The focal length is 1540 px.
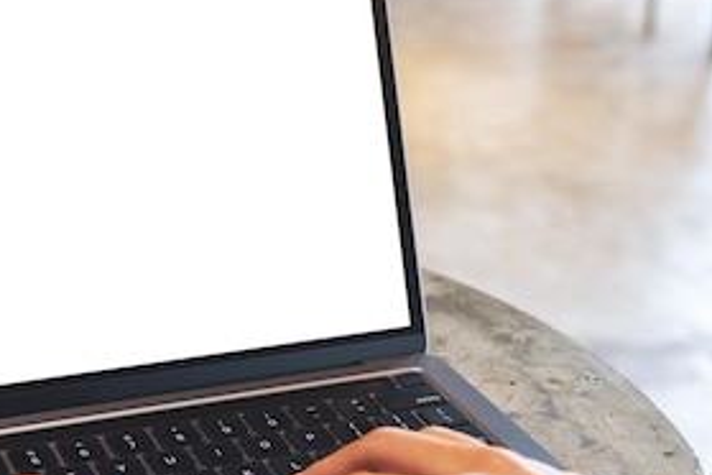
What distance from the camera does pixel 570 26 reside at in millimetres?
4982

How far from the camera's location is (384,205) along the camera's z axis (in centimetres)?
94

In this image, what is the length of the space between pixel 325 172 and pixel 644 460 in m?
0.25

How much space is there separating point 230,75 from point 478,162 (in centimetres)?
278

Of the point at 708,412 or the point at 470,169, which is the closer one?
the point at 708,412

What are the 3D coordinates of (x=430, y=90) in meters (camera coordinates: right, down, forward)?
(0.20, -0.39, 4.24)

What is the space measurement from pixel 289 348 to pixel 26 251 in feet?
0.53

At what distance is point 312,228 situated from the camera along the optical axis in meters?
0.92

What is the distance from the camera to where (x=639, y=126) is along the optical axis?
3.96m

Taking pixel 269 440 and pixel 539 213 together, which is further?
pixel 539 213

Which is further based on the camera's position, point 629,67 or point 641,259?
point 629,67

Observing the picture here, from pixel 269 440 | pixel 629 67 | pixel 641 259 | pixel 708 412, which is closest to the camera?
pixel 269 440

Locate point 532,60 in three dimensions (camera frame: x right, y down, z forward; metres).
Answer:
(0.50, -0.51, 4.57)

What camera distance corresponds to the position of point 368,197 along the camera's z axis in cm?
93

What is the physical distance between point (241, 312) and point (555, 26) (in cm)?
420

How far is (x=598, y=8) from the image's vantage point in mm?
5223

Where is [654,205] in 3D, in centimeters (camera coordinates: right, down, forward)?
(64, -7, 340)

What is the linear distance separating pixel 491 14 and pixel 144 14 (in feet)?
14.2

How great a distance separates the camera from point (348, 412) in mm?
855

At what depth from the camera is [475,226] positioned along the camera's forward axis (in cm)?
325

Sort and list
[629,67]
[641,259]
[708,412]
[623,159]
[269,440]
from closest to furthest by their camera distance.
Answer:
1. [269,440]
2. [708,412]
3. [641,259]
4. [623,159]
5. [629,67]

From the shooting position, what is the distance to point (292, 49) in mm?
921

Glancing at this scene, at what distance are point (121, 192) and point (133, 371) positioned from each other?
103 millimetres
